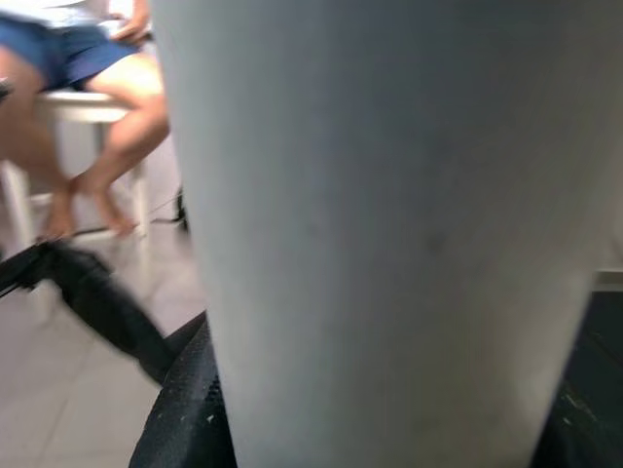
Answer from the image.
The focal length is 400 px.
Is the separation between the leg at (389, 235) and the camera under 0.94 inches?
Nope.
How far is the spot at (66, 427) from the leg at (389, 235)?
42.9 inches.
i need the depth for the spot at (306, 428)
2.4 inches.
Tell me how far it is between the spot at (306, 428) and the spot at (616, 73).
2.5 inches.
Please compare the spot at (66, 427) and the spot at (454, 60) and say which is nearer to the camera.
The spot at (454, 60).
